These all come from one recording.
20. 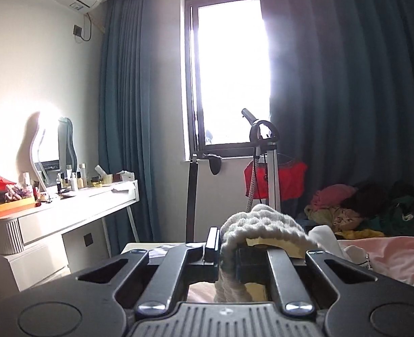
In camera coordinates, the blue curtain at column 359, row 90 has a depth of 1.48m.
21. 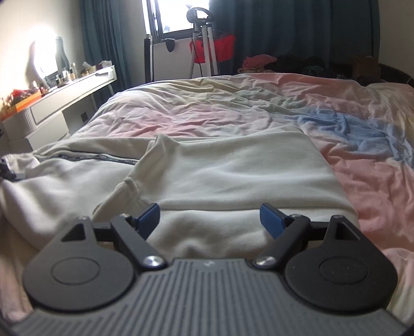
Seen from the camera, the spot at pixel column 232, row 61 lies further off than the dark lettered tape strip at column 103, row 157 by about 1.21m.
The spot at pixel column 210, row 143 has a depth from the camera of 0.31m.
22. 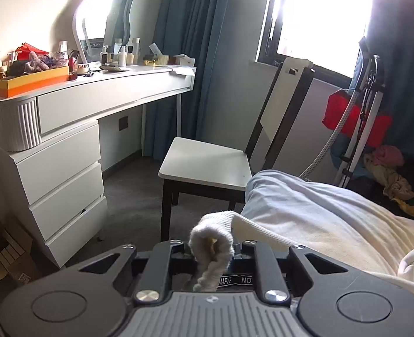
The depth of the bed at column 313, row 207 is 0.37m.
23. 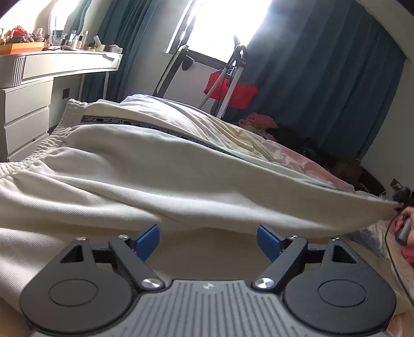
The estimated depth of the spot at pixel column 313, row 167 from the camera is 0.70m.
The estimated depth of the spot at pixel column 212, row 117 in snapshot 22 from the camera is 1.64m.
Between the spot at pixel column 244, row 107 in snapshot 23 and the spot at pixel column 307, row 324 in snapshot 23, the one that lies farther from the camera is the spot at pixel column 244, row 107 in snapshot 23.
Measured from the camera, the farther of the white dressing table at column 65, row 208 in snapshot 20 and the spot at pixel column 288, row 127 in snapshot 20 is the spot at pixel column 288, row 127 in snapshot 20.
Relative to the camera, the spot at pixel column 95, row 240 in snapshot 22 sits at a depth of 1.03m.
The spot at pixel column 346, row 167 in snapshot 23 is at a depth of 1.57m.
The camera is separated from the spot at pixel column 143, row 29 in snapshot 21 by 1.55m.
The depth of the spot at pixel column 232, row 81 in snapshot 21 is 0.71m.
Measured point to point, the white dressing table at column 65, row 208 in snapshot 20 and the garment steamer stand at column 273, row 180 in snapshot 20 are 1.13m apart.
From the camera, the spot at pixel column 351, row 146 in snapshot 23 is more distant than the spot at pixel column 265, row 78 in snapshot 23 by 0.27m.
